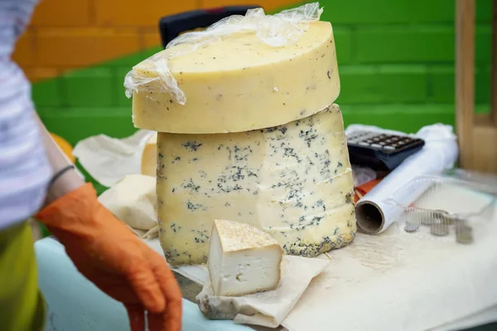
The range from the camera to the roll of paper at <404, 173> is 1.46 meters.
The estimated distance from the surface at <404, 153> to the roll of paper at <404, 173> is 0.07 meters.
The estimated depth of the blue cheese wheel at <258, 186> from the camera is 1.28 meters.
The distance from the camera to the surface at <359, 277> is 1.26 meters.
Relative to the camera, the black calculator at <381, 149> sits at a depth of 1.50 meters.
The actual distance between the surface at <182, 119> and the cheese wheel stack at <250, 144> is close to 0.10 meters.
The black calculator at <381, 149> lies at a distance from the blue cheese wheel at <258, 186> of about 0.30 meters.
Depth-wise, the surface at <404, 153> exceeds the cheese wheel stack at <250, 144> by 0.24 meters.
